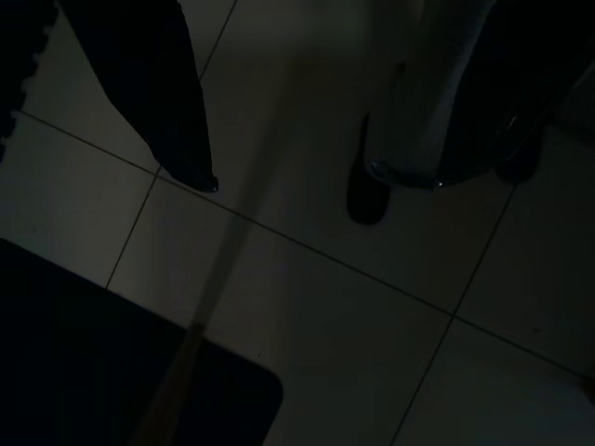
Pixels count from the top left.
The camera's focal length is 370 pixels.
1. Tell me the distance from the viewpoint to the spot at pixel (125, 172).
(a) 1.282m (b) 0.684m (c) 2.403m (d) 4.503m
b
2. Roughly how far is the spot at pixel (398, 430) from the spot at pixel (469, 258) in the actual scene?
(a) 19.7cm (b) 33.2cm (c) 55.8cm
b
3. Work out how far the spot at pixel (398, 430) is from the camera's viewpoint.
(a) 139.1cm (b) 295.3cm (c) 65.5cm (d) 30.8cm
c
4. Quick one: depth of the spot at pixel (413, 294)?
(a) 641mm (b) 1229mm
a
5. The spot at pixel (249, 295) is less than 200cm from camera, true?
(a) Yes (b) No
a
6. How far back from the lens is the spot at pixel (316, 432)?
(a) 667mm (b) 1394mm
a
